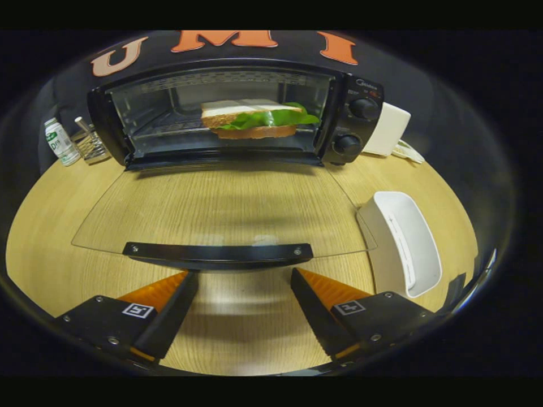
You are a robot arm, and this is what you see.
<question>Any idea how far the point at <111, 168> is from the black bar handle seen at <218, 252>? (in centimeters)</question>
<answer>32.8 centimeters</answer>
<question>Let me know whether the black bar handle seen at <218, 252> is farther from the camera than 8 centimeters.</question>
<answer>yes</answer>
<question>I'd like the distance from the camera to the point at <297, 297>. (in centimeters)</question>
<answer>13.0 centimeters</answer>
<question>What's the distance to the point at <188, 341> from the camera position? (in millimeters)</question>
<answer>93 millimeters</answer>
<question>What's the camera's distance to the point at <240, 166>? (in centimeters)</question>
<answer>28.9 centimeters</answer>
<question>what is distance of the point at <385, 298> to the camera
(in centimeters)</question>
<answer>7.8 centimeters</answer>
